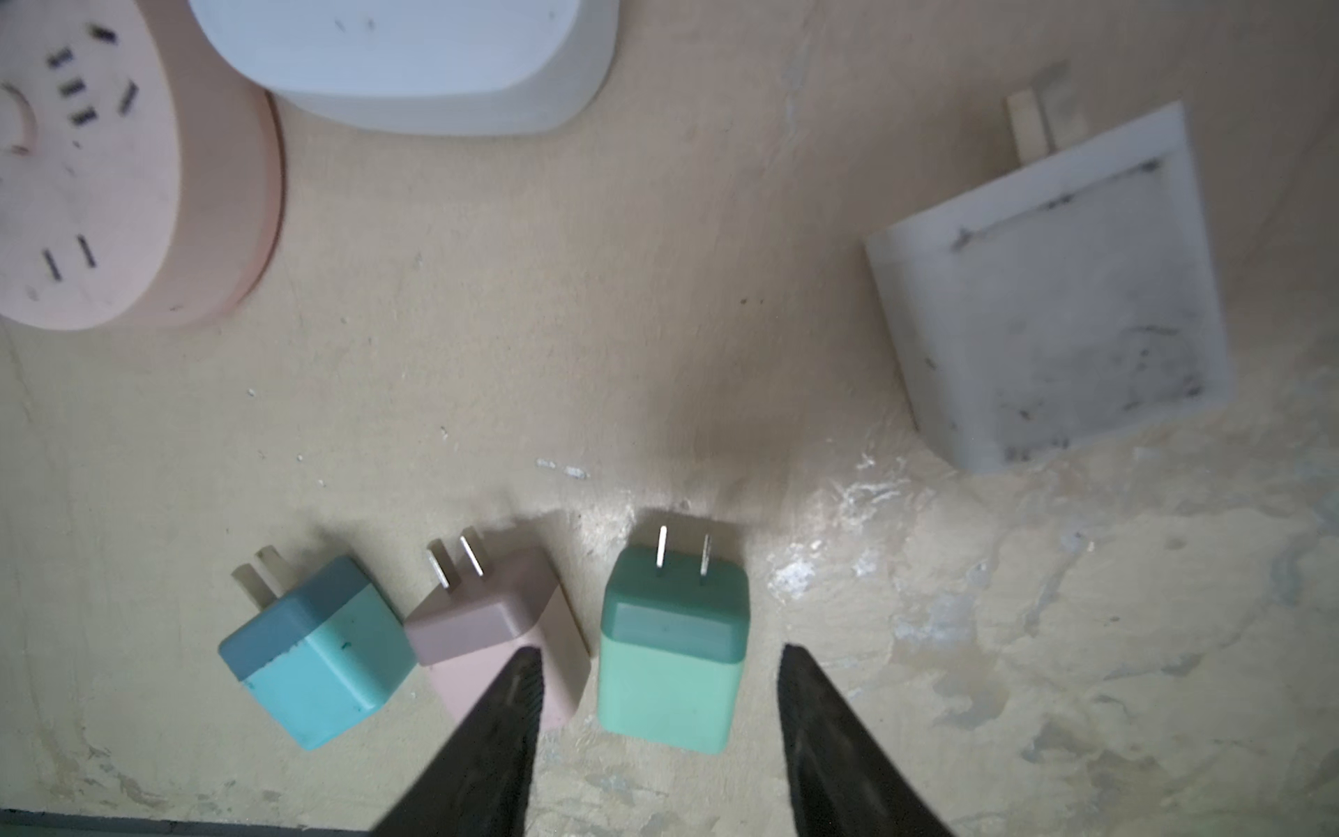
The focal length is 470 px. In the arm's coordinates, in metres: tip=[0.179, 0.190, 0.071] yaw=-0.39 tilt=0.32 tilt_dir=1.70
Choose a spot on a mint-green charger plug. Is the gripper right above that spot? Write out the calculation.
Mint-green charger plug: at (674, 653)
Spot straight below the gripper: (681, 569)
Error right in the picture ≈ 0.000 m
Error up in the picture ≈ -0.017 m
Picture right, in the arm's axes = (cos(yaw), sin(yaw)) = (cos(-0.39), sin(-0.39)) = (0.925, -0.380)
Picture up, in the arm's axes = (-sin(yaw), cos(yaw)) = (0.380, 0.925)
Move = error right × picture right + error up × picture up = 0.000 × (0.925, -0.380) + (-0.017) × (0.380, 0.925) = (-0.006, -0.016) m
Goal = tip + move = (0.179, 0.190) + (-0.006, -0.016) = (0.173, 0.174) m
Length of the move = √((-0.006)² + (-0.016)²) = 0.017 m
Lined up (within 0.02 m)? 0.017 < 0.02, so yes
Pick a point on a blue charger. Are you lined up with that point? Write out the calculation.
Blue charger: at (319, 653)
Spot straight below the gripper: (681, 569)
Error right in the picture ≈ -0.112 m
Error up in the picture ≈ -0.030 m
Picture right, in the arm's axes = (cos(yaw), sin(yaw)) = (cos(-0.39), sin(-0.39)) = (0.925, -0.380)
Picture up, in the arm's axes = (-sin(yaw), cos(yaw)) = (0.380, 0.925)
Move = error right × picture right + error up × picture up = -0.112 × (0.925, -0.380) + (-0.030) × (0.380, 0.925) = (-0.115, 0.015) m
Goal = tip + move = (0.179, 0.190) + (-0.115, 0.015) = (0.064, 0.205) m
Length of the move = √((-0.115)² + 0.015²) = 0.116 m
Lined up (within 0.02 m)? 0.116 ≥ 0.02, so no
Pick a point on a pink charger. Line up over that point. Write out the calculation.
Pink charger: at (493, 622)
Spot straight below the gripper: (681, 569)
Error right in the picture ≈ -0.053 m
Error up in the picture ≈ -0.013 m
Picture right, in the arm's axes = (cos(yaw), sin(yaw)) = (cos(-0.39), sin(-0.39)) = (0.925, -0.380)
Picture up, in the arm's axes = (-sin(yaw), cos(yaw)) = (0.380, 0.925)
Move = error right × picture right + error up × picture up = -0.053 × (0.925, -0.380) + (-0.013) × (0.380, 0.925) = (-0.054, 0.008) m
Goal = tip + move = (0.179, 0.190) + (-0.054, 0.008) = (0.125, 0.198) m
Length of the move = √((-0.054)² + 0.008²) = 0.055 m
Already lined up (within 0.02 m)? 0.055 ≥ 0.02, so no
